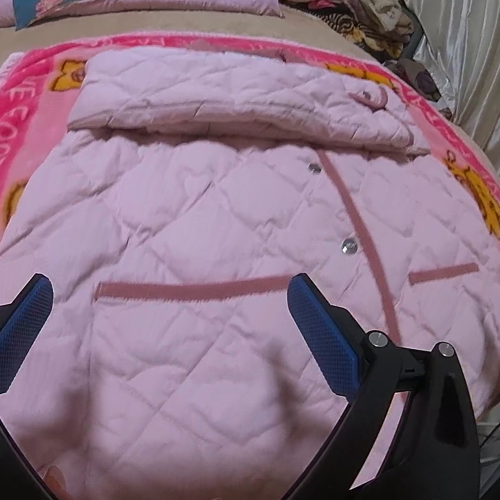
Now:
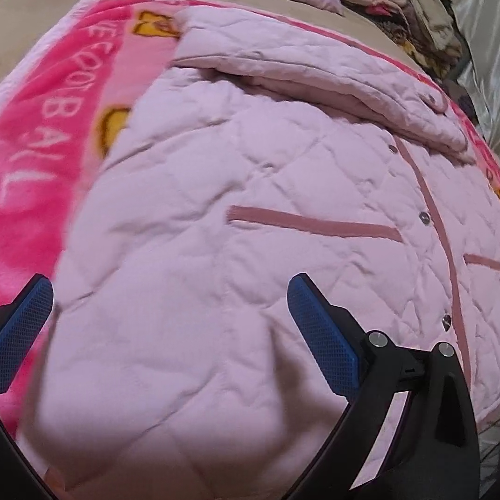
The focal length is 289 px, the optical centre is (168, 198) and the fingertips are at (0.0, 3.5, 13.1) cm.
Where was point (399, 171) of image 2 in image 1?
[317, 197]
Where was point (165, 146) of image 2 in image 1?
[42, 230]
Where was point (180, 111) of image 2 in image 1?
[64, 185]
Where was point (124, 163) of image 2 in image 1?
[9, 251]
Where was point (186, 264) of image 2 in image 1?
[51, 344]
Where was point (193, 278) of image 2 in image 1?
[56, 356]
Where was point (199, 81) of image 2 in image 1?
[92, 143]
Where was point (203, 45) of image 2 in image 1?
[91, 105]
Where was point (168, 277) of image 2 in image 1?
[37, 355]
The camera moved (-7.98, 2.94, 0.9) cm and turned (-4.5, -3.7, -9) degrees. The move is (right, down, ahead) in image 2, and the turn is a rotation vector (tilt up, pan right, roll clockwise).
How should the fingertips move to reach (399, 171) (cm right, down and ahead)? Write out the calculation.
In image 1: (317, 197)
Lens distortion: too large to triangulate
Estimated depth ≈ 21.8 cm
Right of the camera ≈ 23.0 cm
Down from the camera ≈ -2.7 cm
From the fingertips = (right, down, depth) − fingertips = (23.0, -2.7, 21.8) − (0.0, 3.5, 13.1) = (23.0, -6.2, 8.7) cm
Is that point where the fingertips would close? no
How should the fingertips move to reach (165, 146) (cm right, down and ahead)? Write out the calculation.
In image 1: (42, 230)
Lens distortion: too large to triangulate
Estimated depth ≈ 19.4 cm
Right of the camera = (x − centre x) × depth / focal length = (165 − 168) × 19.4 / 289 = -0.2 cm
Down from the camera = (y − centre y) × depth / focal length = (146 − 198) × 19.4 / 289 = -3.5 cm
From the fingertips = (right, down, depth) − fingertips = (-0.2, -3.5, 19.4) − (0.0, 3.5, 13.1) = (-0.2, -7.0, 6.3) cm
Is that point where the fingertips would close? no
